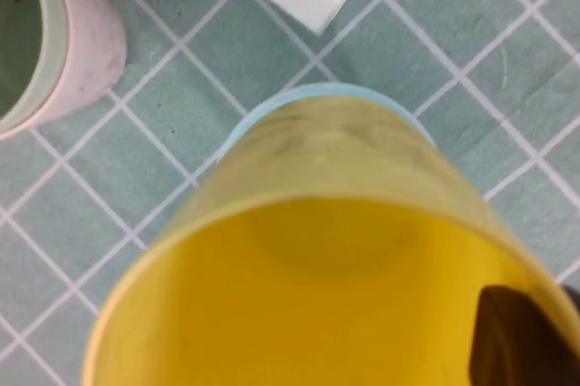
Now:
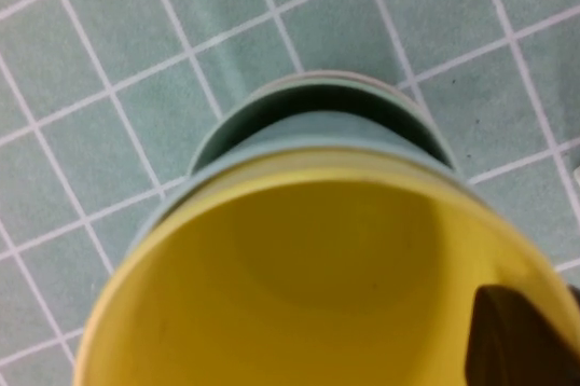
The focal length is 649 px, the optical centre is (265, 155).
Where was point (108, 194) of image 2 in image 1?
out of view
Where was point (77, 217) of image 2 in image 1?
out of view
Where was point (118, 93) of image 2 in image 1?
out of view
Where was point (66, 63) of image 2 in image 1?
out of view
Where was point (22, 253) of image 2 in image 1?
out of view
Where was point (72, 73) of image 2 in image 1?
out of view
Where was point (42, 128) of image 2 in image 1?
out of view
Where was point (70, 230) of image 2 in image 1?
out of view
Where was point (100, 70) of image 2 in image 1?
out of view
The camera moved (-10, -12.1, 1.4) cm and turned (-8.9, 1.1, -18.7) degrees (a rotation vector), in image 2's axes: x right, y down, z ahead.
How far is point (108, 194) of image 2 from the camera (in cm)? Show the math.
In image 1: out of view, so can't triangulate
Depth ≈ 33.1 cm
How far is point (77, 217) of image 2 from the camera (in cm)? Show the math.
In image 1: out of view, so can't triangulate
Depth ≈ 33.6 cm
